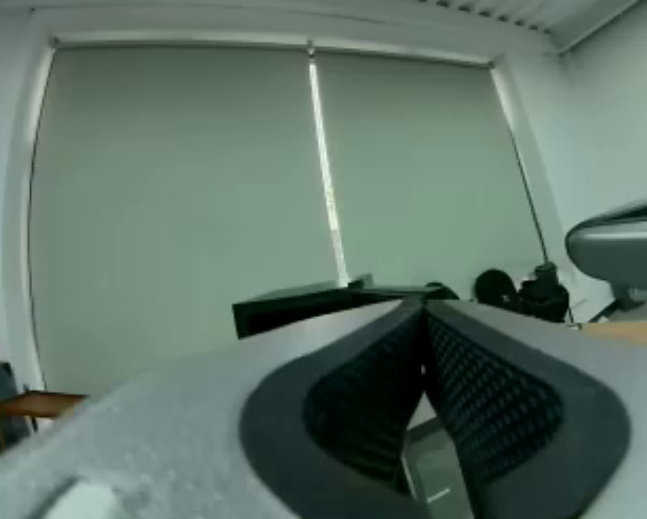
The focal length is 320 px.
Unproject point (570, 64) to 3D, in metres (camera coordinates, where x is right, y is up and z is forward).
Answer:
(2.586, 1.948, 2.252)

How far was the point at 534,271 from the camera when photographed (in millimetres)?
2181

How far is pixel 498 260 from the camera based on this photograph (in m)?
2.23

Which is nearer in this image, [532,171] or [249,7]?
[249,7]

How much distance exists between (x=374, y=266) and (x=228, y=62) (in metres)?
1.62

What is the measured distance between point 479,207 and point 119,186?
7.777 feet

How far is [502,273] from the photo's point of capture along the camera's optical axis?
2.12 m

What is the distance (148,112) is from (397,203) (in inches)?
64.89

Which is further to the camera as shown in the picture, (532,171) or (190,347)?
(532,171)

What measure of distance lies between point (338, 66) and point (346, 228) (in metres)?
1.17

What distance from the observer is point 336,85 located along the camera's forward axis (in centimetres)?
199.2

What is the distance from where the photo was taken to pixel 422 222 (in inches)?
82.65

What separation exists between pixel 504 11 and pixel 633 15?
54.05 inches

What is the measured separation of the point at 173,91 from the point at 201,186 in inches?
24.53

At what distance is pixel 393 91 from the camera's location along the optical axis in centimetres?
209.2

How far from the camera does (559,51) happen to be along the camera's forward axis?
2.22 metres

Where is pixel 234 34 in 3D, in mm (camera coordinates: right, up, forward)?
(-671, 1400, 1785)

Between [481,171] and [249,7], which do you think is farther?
[481,171]

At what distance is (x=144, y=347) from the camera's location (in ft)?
5.67

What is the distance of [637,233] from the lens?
96 mm

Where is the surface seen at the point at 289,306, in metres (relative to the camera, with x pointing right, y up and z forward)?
(-0.094, -0.132, 0.945)
